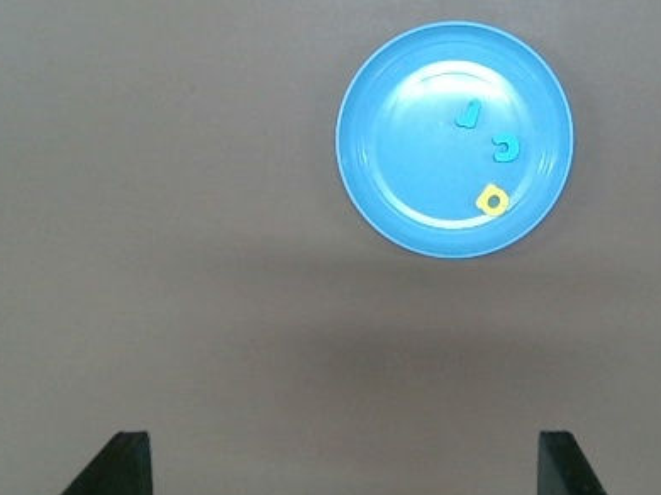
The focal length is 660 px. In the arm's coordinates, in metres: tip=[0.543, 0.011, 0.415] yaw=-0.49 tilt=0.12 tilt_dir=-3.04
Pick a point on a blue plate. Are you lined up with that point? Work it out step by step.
Blue plate: pixel (453, 139)
Where the gripper would land: (422, 195)
Offset right in the picture ≈ 0.026 m
Offset up in the picture ≈ 0.048 m
Picture right, in the arm's axes = (cos(yaw), sin(yaw)) = (cos(-0.49), sin(-0.49)) = (0.882, -0.471)
Picture up, in the arm's axes = (-sin(yaw), cos(yaw)) = (0.471, 0.882)
Move = offset right × picture right + offset up × picture up = 0.026 × (0.882, -0.471) + 0.048 × (0.471, 0.882) = (0.046, 0.030) m
New position = tip + move = (0.543, 0.011) + (0.046, 0.030) = (0.589, 0.041) m
Distance to move = √(0.046² + 0.030²) = 0.055 m
Lined up (within 0.02 m)? 0.055 ≥ 0.02, so no
